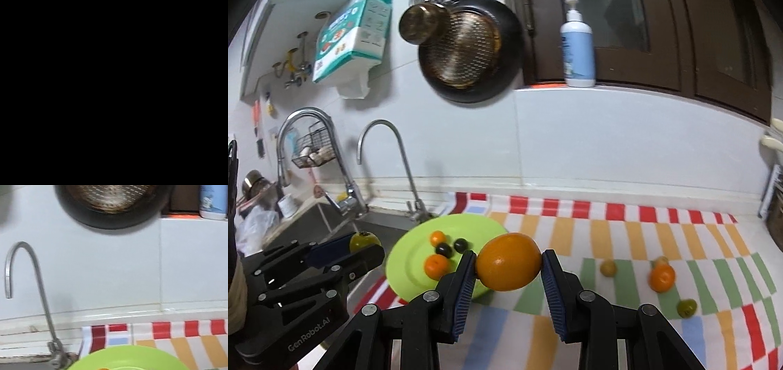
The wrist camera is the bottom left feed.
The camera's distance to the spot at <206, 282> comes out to 43.4 cm.
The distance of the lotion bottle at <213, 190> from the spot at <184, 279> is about 20.7 cm.
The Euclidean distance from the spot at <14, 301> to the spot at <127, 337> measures 28.7 cm.
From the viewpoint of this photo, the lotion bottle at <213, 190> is 38.2 cm away.
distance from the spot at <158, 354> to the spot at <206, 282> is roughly 19.9 cm
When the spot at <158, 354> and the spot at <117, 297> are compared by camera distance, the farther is the spot at <117, 297>.
